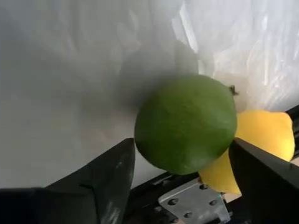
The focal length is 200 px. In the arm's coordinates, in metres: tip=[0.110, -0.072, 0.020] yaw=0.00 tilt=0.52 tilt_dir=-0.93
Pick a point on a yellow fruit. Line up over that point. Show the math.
Yellow fruit: pixel (263, 143)
Going straight down, the gripper lands at: (182, 147)
Error right in the image ≈ 0.049 m
Error up in the image ≈ -0.006 m
Image right, in the arm's axes = (cos(yaw), sin(yaw)) = (cos(0.00), sin(0.00)) = (1.000, 0.000)
Image up, in the arm's axes = (-sin(yaw), cos(yaw)) = (0.000, 1.000)
Move = error right × image right + error up × image up = 0.049 × (1.000, 0.000) + (-0.006) × (0.000, 1.000) = (0.049, -0.006) m
Goal = tip + move = (0.110, -0.072) + (0.049, -0.006) = (0.159, -0.078) m
Distance to move = √(0.049² + (-0.006)²) = 0.049 m
Lined up before moving (within 0.02 m)? 0.049 ≥ 0.02, so no
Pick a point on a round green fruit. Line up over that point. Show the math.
Round green fruit: pixel (185, 123)
Going straight down, the gripper lands at: (182, 147)
Error right in the image ≈ -0.001 m
Error up in the image ≈ 0.022 m
Image right, in the arm's axes = (cos(yaw), sin(yaw)) = (cos(0.00), sin(0.00)) = (1.000, 0.000)
Image up, in the arm's axes = (-sin(yaw), cos(yaw)) = (0.000, 1.000)
Move = error right × image right + error up × image up = -0.001 × (1.000, 0.000) + 0.022 × (0.000, 1.000) = (-0.001, 0.022) m
Goal = tip + move = (0.110, -0.072) + (-0.001, 0.022) = (0.109, -0.050) m
Distance to move = √((-0.001)² + 0.022²) = 0.022 m
Lined up before moving (within 0.02 m)? 0.022 ≥ 0.02, so no
